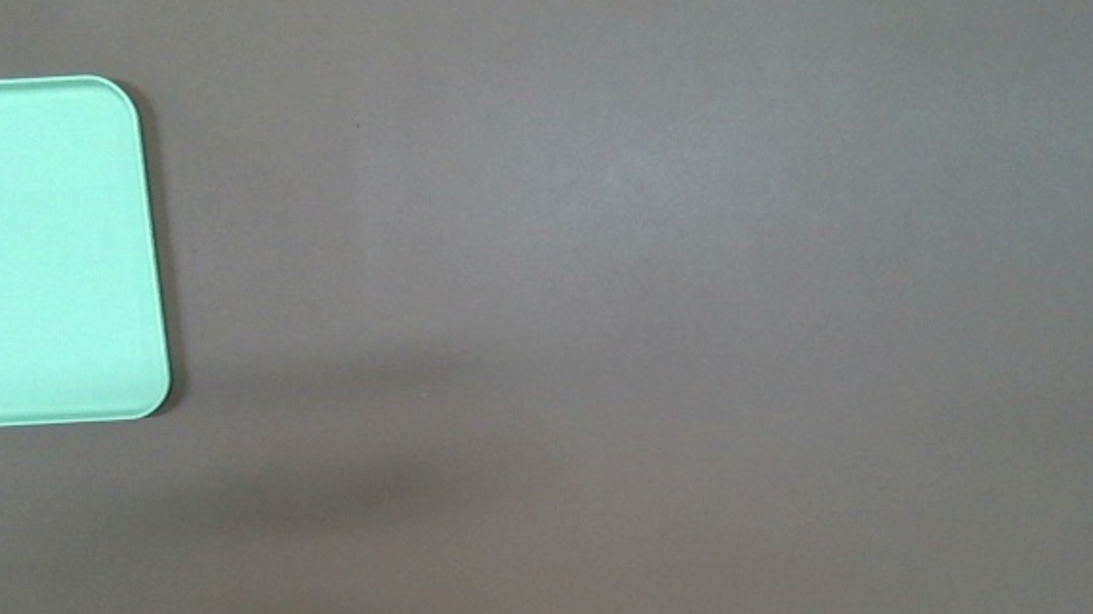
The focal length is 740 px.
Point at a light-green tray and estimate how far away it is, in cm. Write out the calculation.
Location: (23, 288)
Edge pixels: (11, 80), (29, 424)
Span in pixels = sqrt((29 - 11)^2 + (424 - 80)^2) = 344 px
Actual span: about 26.9 cm
Distance from the camera = focal length * actual span / span in pixels = 740 * 26.9 / 344 = 57.9 cm
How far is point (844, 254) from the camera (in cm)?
58.2
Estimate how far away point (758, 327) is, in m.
0.591
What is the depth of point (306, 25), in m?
0.553
